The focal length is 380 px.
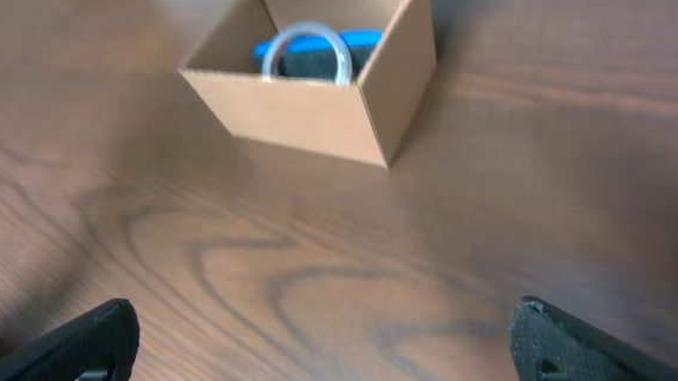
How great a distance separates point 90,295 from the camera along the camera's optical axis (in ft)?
1.20

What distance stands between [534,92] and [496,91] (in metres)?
0.03

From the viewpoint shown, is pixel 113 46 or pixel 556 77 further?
pixel 113 46

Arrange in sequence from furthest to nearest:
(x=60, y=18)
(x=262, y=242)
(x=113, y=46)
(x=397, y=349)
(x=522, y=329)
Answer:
(x=60, y=18)
(x=113, y=46)
(x=262, y=242)
(x=397, y=349)
(x=522, y=329)

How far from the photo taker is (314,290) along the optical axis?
300 mm

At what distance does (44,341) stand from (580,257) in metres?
0.28

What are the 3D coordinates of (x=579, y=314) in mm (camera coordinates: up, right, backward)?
(-76, 147, -240)

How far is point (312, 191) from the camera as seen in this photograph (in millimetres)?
353

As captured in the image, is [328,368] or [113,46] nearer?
[328,368]

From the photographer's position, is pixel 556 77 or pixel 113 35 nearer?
pixel 556 77

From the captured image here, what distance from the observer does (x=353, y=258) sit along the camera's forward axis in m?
0.30

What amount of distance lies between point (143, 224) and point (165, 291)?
0.307ft

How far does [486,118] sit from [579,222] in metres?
0.12

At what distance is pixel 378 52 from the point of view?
0.885 ft

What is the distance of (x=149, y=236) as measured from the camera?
1.260ft

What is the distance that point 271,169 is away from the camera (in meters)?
0.38

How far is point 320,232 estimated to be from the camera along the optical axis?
1.072 feet

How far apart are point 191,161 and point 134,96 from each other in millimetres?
206

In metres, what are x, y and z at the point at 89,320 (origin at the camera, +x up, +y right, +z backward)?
(-0.027, -0.052, -0.077)

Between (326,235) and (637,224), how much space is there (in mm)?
217

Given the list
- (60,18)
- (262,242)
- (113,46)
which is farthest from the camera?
(60,18)

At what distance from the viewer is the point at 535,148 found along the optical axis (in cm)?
31.0

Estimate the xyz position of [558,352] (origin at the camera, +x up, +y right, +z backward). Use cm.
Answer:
(-3.3, 4.5, -8.0)
